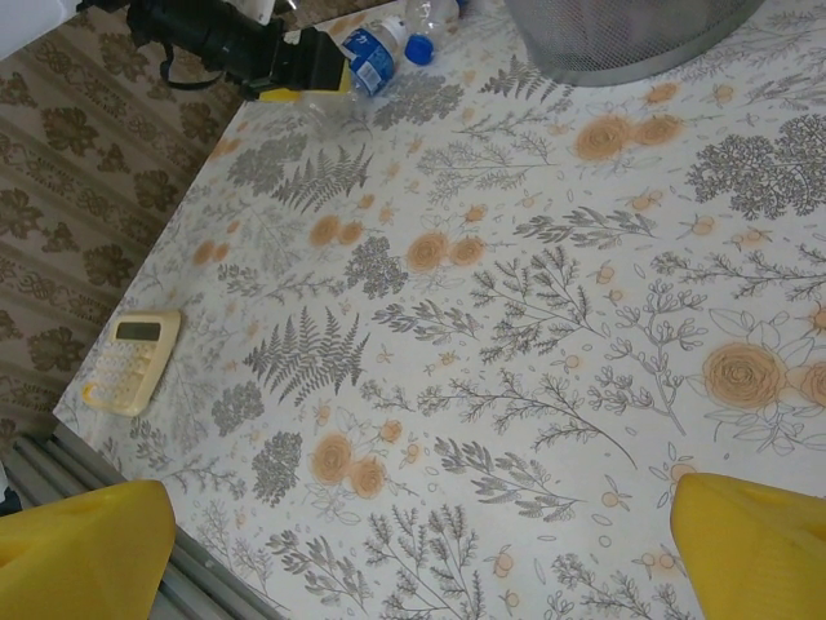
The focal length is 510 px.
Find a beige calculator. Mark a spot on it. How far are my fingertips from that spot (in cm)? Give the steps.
Where the fingertips would meet: pixel (423, 501), depth: about 9.3 cm
Beige calculator: pixel (133, 358), depth: about 58.8 cm
Forward = object depth - fingertip depth = 58.8 - 9.3 = 49.5 cm
Right of the fingertips: about -33.4 cm
Down from the fingertips: about 2.2 cm
Total distance = sqrt(forward^2 + right^2 + down^2) = sqrt(49.5^2 + (-33.4)^2 + 2.2^2) = 59.8 cm
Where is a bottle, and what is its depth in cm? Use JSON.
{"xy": [431, 20], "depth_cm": 57.3}
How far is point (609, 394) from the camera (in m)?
0.32
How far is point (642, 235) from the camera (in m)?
0.35
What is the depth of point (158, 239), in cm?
75.2
